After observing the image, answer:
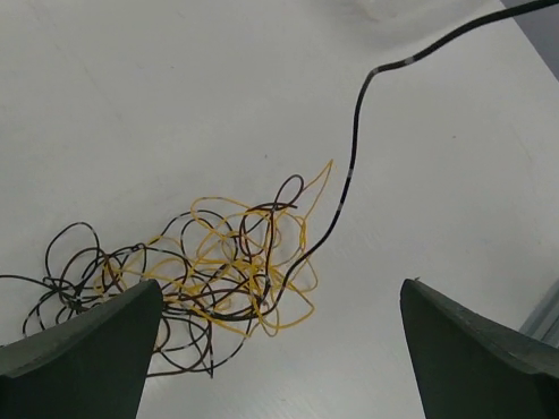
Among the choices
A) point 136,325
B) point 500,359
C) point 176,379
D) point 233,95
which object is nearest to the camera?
point 500,359

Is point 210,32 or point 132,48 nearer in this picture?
point 132,48

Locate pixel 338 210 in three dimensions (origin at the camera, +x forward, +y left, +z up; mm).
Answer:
(370, -47, -1)

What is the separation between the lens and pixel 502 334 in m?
0.093

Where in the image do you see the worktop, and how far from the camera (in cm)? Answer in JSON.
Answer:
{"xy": [90, 97], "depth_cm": 31.9}

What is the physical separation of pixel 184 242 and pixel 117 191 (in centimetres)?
5.7

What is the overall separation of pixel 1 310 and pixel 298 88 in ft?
0.922

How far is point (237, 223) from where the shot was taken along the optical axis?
33.0 cm

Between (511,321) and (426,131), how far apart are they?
7.77 inches

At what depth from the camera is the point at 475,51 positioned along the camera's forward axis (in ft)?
1.702

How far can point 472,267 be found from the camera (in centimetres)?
40.7

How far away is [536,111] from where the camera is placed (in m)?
0.528

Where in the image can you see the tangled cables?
(216, 271)

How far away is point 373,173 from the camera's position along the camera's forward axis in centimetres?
39.7

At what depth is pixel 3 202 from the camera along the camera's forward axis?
0.273m

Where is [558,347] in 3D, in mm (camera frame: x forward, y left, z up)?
(415, -268, -132)

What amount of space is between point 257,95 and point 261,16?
0.084 meters

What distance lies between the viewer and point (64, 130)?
303 mm

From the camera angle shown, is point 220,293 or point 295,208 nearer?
point 220,293
